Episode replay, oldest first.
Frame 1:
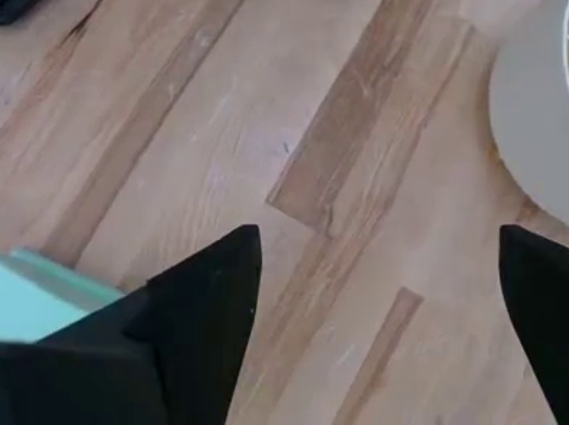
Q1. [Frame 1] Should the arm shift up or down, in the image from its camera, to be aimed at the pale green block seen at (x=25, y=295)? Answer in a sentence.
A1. Move the hand down.

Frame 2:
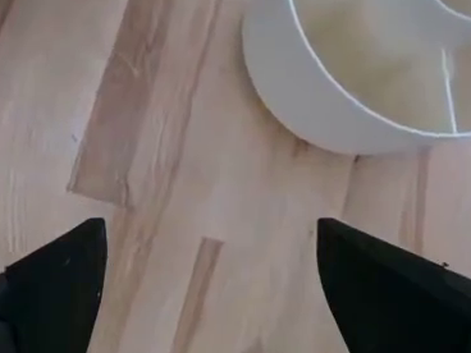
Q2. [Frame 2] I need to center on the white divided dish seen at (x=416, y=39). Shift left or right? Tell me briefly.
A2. Looks like right.

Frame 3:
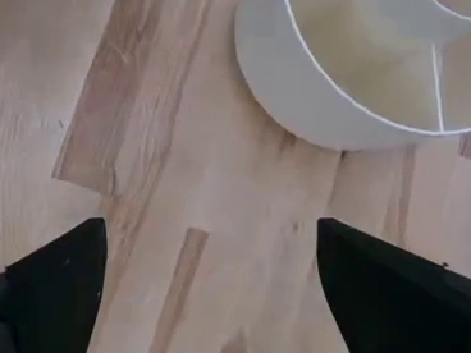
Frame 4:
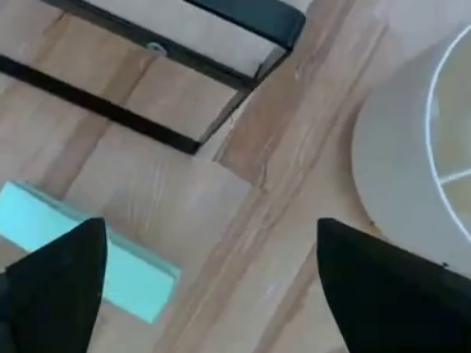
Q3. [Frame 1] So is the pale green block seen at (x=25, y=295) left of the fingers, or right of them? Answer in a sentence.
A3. That's left.

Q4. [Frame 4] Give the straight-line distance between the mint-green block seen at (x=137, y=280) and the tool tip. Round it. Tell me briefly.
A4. 5 inches, roughly.

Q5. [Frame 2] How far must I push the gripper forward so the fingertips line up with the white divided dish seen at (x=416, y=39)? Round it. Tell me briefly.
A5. Something like 4 inches.

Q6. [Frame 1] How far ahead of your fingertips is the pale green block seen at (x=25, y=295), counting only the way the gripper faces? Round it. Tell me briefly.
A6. About 3 inches along the axis.

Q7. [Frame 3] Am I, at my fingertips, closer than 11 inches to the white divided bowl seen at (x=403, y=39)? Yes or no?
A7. Yes.

